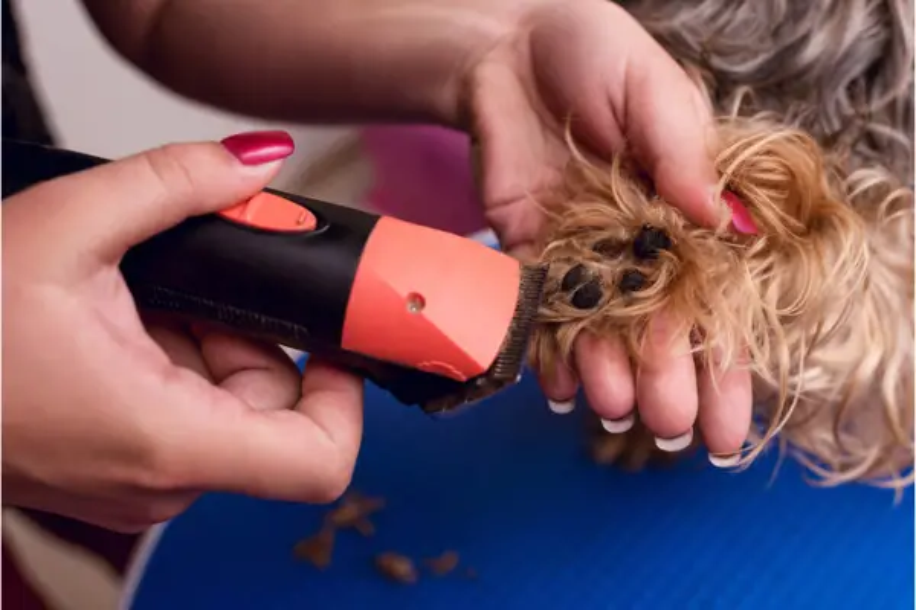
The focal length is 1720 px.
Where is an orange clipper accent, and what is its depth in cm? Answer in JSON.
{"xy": [431, 301], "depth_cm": 43.6}
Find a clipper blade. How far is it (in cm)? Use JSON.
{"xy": [509, 348], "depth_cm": 44.9}
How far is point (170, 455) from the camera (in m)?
0.44
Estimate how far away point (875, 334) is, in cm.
55.8
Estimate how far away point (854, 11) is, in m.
0.56
